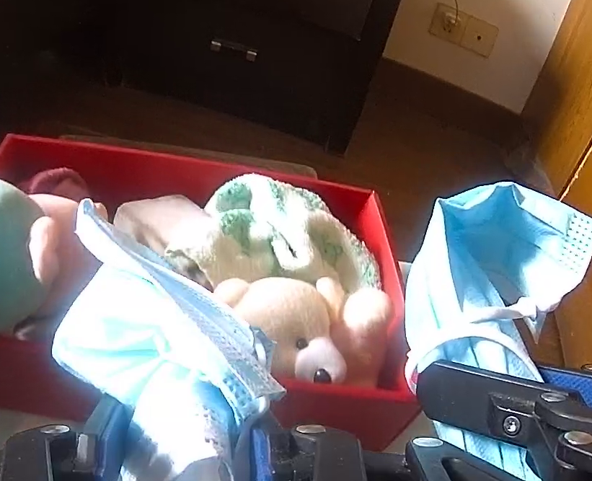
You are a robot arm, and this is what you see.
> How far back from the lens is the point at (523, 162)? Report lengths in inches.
49.2
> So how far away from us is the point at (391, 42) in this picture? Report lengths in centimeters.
130.5
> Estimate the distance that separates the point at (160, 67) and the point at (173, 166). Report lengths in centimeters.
74.7
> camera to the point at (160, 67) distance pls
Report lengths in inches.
40.8
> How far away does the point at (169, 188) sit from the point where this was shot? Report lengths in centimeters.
38.4
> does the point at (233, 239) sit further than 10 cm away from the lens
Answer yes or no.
Yes.
